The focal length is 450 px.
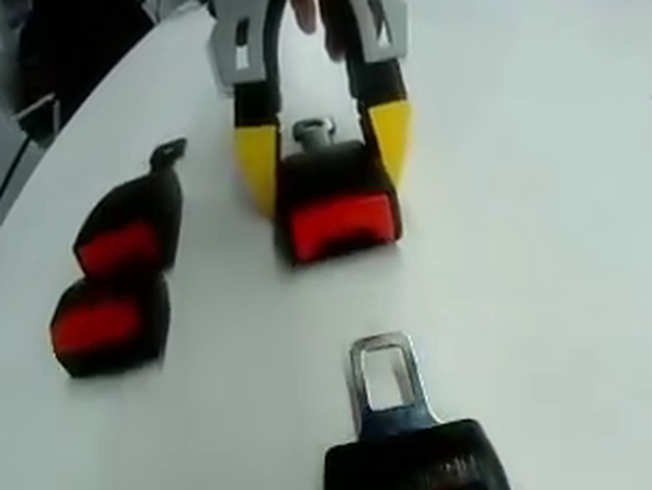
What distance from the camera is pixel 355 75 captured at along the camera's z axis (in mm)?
217

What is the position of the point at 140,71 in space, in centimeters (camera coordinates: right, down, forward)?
(-29.0, -27.2, 61.8)

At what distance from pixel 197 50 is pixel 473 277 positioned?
60.6 centimetres

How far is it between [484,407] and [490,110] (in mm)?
250

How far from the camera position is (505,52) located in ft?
1.42

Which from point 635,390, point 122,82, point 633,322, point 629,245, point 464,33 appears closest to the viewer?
point 635,390

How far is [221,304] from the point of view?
0.20 meters

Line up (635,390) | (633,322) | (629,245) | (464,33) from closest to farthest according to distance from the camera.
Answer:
(635,390) → (633,322) → (629,245) → (464,33)

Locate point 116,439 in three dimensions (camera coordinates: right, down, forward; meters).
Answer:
(-0.088, 0.072, 0.157)

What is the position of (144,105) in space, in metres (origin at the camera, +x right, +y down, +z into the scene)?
(-0.208, -0.162, 0.467)

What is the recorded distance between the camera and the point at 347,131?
1.025 feet

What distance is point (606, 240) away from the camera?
19.3 cm

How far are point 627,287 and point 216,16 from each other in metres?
0.23

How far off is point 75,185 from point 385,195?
29.2cm

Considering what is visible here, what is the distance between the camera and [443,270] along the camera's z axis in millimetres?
194

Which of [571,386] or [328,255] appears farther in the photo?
[328,255]

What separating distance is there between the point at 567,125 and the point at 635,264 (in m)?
0.15

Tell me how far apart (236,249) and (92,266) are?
76 mm

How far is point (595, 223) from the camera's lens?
205mm

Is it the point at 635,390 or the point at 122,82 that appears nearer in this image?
the point at 635,390

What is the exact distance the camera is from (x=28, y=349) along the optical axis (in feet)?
0.68

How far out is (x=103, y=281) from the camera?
0.614 ft

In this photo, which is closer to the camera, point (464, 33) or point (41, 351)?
point (41, 351)
